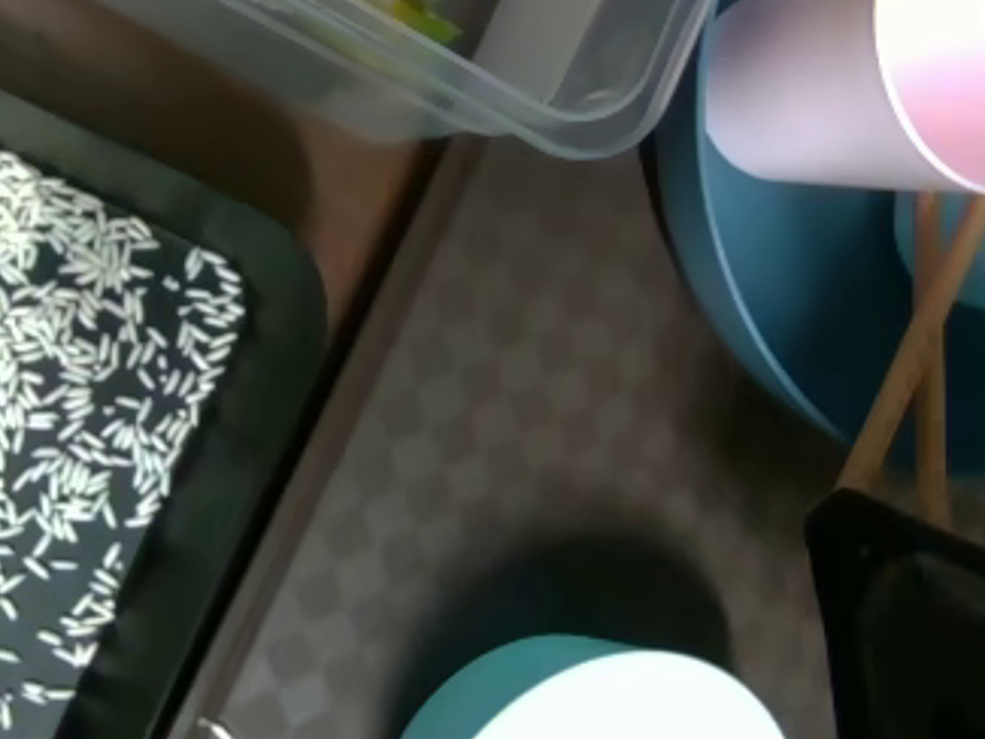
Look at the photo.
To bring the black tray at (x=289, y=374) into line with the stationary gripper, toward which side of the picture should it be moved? Right.
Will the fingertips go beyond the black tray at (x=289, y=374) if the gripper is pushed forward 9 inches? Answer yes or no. Yes.
